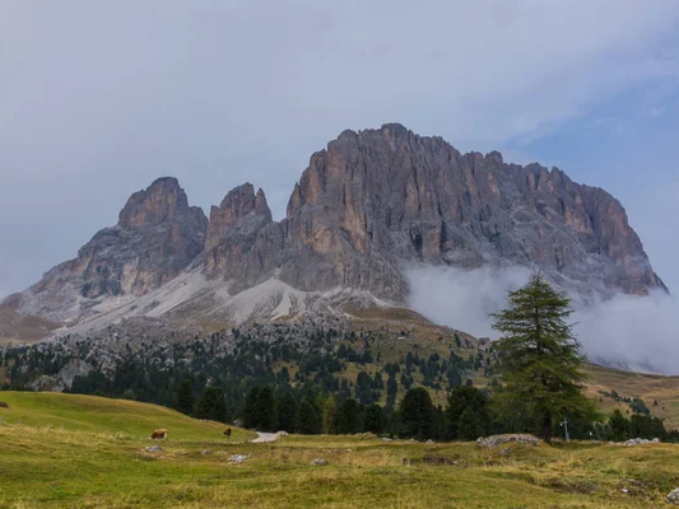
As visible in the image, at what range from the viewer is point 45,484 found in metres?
18.4

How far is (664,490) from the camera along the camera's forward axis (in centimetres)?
2095

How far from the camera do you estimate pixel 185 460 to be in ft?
92.3

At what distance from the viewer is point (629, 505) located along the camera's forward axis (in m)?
18.1

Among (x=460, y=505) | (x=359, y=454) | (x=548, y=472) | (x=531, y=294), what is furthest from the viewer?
(x=531, y=294)

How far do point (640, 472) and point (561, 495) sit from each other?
7.12 metres

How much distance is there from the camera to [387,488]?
61.6 feet

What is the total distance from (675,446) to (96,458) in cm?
3583

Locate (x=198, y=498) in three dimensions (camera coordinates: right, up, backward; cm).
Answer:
(-484, -834, -1672)

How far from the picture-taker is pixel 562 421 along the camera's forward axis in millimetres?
41161

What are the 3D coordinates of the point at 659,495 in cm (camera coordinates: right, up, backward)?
(1271, -961, -2001)

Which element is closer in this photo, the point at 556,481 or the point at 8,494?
the point at 8,494

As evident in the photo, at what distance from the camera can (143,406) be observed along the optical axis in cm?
6832

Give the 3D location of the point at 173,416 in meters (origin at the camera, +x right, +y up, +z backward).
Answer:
(-23.23, -22.78, -68.45)

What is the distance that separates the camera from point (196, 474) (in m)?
22.4

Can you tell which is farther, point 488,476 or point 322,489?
point 488,476

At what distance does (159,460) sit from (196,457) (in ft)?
9.96

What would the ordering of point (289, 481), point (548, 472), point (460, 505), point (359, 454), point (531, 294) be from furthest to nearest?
point (531, 294) → point (359, 454) → point (548, 472) → point (289, 481) → point (460, 505)

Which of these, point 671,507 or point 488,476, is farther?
point 488,476

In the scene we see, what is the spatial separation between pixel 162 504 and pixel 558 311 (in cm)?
3796

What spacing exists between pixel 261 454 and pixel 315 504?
1714 cm

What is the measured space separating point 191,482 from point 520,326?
1277 inches

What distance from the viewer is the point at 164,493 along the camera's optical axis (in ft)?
57.1
